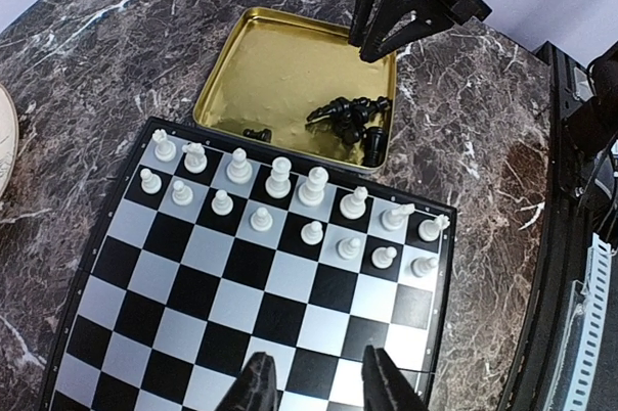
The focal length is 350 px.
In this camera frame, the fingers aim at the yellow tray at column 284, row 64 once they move up.
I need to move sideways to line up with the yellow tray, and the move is 3.1 centimeters left.
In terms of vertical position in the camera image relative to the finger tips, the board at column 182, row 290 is further up.
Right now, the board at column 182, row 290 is 16.4 centimeters from the gripper tips.
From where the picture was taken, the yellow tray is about 34.6 centimeters away.
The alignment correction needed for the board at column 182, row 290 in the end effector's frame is 9.3 centimeters left and 7.6 centimeters down.
